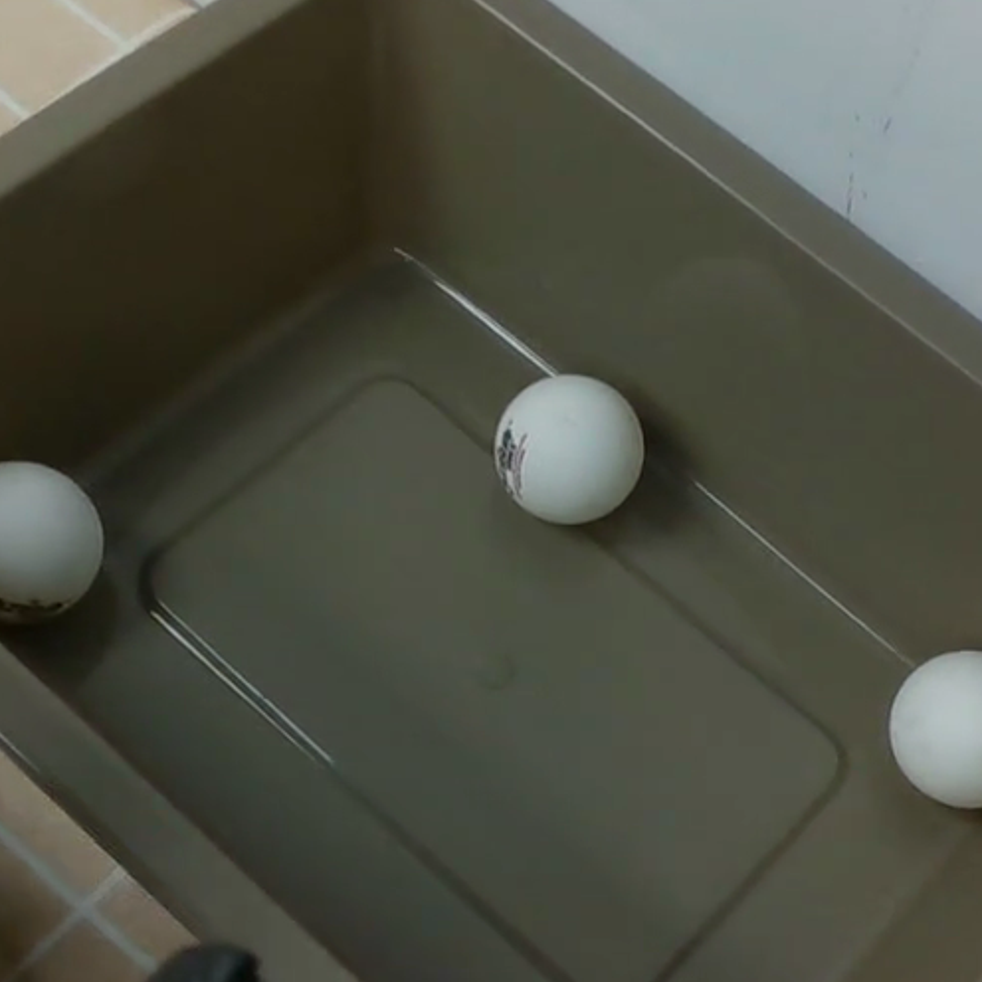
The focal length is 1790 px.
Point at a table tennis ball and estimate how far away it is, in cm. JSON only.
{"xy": [571, 440], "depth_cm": 46.9}
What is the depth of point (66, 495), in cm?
44.8
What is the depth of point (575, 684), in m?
0.47
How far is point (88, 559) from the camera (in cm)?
44.7
